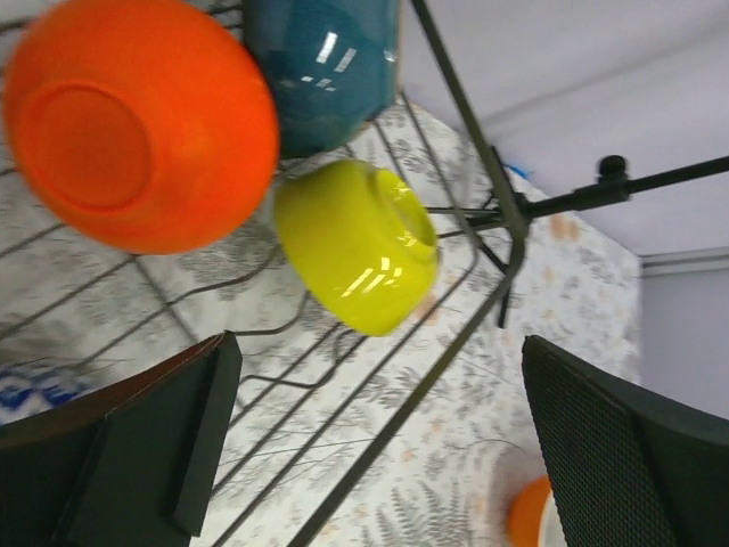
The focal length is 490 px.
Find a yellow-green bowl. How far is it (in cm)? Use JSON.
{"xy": [360, 244], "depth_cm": 25.3}
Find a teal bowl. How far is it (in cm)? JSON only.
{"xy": [324, 63], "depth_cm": 21.8}
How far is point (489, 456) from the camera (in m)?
0.47
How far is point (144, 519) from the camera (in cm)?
9.1
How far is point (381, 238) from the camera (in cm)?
25.7
